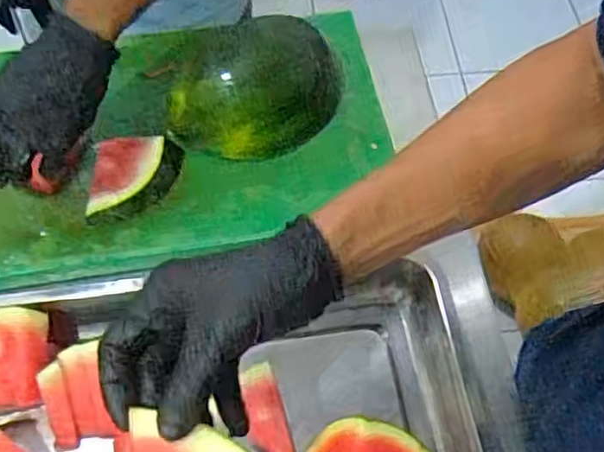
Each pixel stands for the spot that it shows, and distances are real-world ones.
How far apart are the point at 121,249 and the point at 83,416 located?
156 mm

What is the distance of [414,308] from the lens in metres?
0.588

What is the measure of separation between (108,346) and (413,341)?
0.978ft

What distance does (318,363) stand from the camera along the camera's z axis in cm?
58.9

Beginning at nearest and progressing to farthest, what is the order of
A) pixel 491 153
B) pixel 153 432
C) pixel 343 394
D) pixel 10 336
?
pixel 153 432, pixel 491 153, pixel 10 336, pixel 343 394

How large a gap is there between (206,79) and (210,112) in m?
0.031

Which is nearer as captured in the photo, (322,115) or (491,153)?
(491,153)

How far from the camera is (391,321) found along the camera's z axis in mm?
603

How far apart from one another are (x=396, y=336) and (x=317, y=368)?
0.076 meters

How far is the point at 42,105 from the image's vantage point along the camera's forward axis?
53.5cm

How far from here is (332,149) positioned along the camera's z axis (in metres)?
0.698

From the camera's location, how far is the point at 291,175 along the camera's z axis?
671 millimetres

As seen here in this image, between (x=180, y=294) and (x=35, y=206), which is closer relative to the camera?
(x=180, y=294)

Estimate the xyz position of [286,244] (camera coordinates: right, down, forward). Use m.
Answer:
(-0.009, 0.010, 0.379)

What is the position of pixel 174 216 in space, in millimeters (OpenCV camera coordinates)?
(-122, -9, 646)

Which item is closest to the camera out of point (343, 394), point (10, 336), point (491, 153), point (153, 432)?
point (153, 432)

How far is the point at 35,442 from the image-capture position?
55.1 centimetres

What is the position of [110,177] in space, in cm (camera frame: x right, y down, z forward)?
(-18.5, -4.7, 64.9)

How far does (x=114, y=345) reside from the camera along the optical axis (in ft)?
1.232

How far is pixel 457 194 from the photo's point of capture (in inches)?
15.99

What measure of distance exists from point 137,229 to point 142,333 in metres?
0.276

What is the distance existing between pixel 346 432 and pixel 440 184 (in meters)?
0.186

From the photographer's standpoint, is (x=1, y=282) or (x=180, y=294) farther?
(x=1, y=282)
